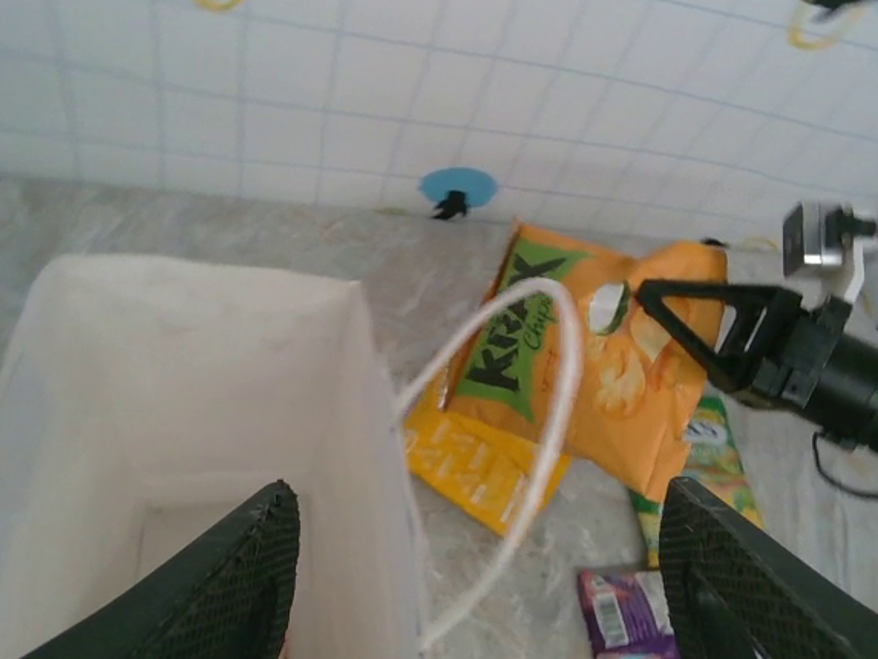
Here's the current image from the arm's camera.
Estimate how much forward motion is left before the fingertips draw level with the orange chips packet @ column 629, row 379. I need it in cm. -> 23.1
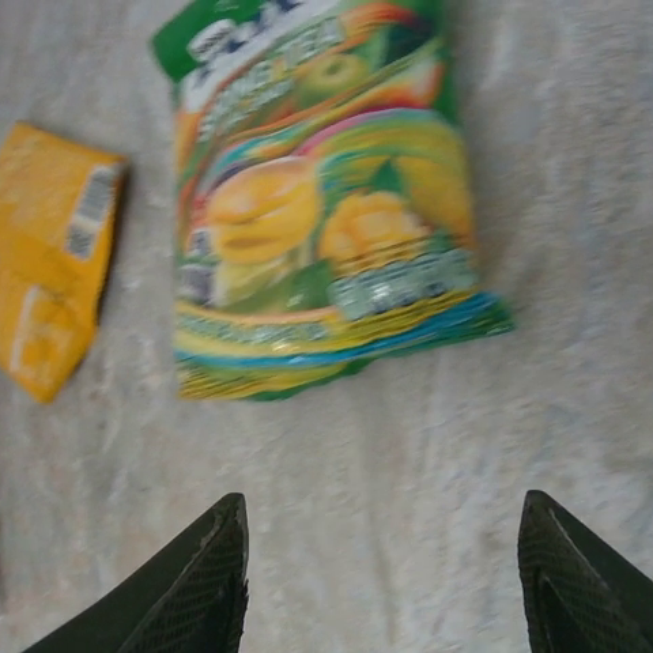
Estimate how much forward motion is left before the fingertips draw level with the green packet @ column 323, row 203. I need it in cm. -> 8.0
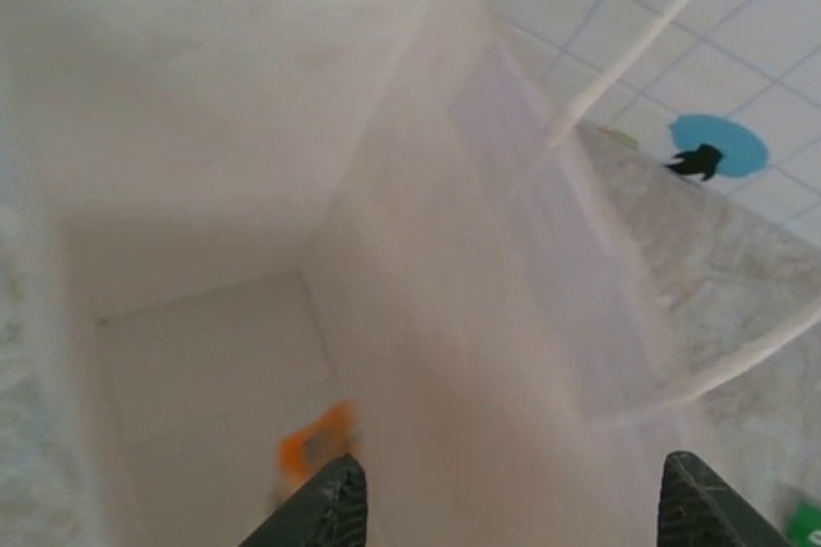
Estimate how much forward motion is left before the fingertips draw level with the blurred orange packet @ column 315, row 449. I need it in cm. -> 20.0
